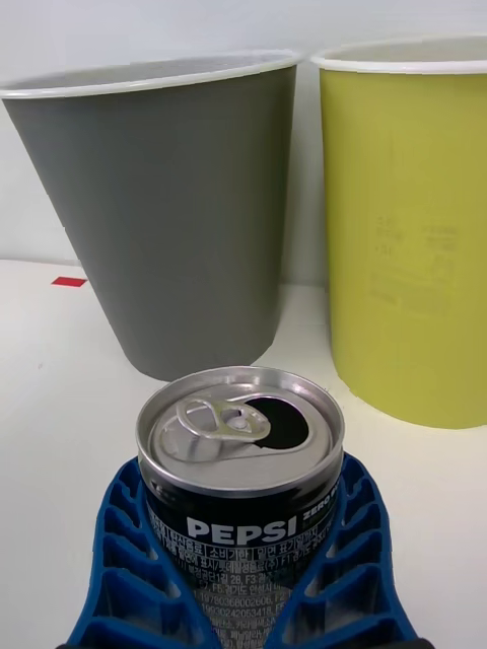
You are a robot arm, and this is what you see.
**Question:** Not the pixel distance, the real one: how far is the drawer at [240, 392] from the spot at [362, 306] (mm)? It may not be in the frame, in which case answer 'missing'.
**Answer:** missing

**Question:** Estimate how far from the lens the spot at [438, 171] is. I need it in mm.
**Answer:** roughly 177mm

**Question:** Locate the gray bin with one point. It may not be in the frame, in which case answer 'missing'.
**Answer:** [172, 203]

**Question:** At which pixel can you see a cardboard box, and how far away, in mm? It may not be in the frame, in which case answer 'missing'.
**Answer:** missing

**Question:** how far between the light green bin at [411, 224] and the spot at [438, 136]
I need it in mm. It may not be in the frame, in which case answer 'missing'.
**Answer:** roughly 45mm

